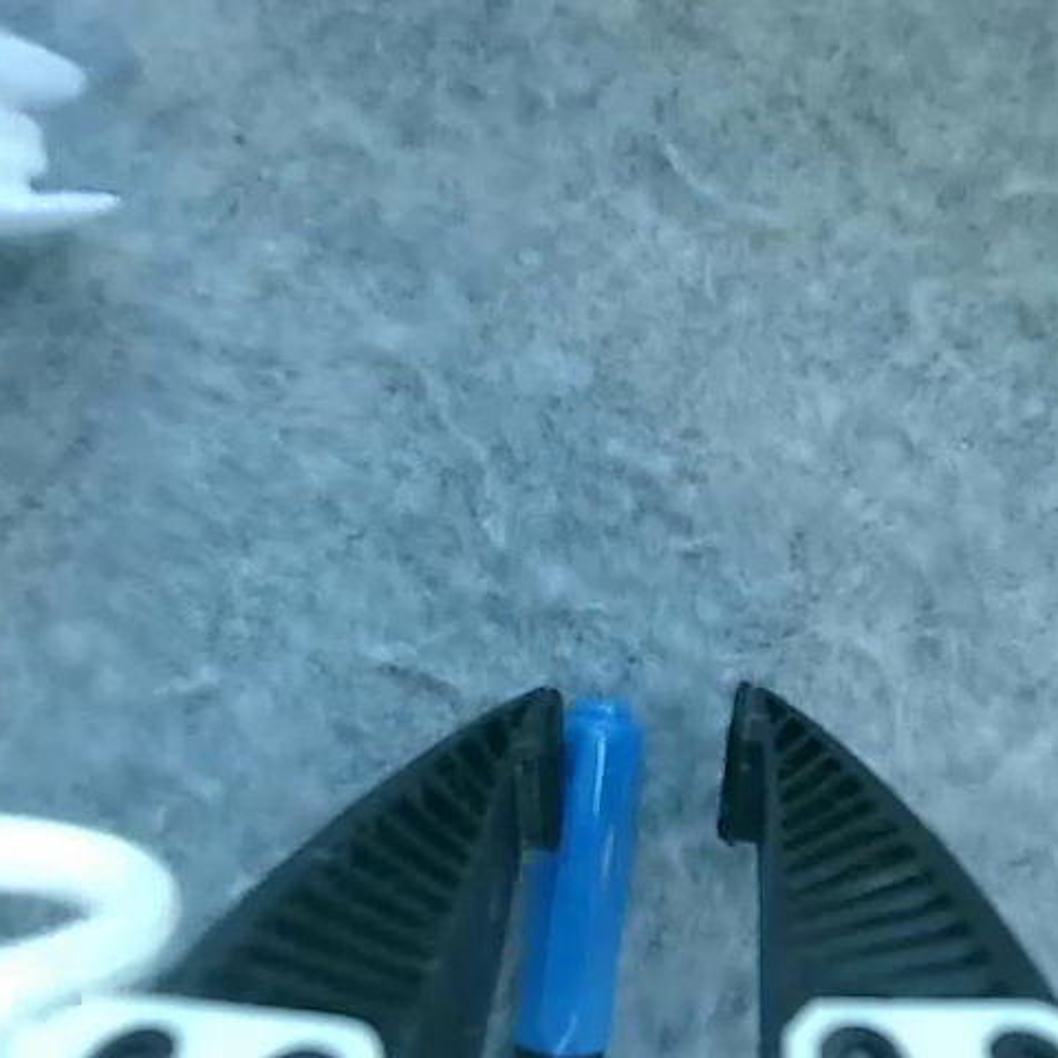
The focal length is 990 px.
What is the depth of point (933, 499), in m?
0.137
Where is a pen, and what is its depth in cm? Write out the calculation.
Pixel: (580, 871)
Endpoints: (531, 871), (630, 883)
Size in the image = √((630 - 531)² + (883 - 871)²) = 100 px
Real size ≈ 1.3 cm
Depth = focal length · real size / size in the image = 990 · 1.3 / 100 = 12.9 cm
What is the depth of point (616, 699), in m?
0.135
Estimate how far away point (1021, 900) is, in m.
0.128
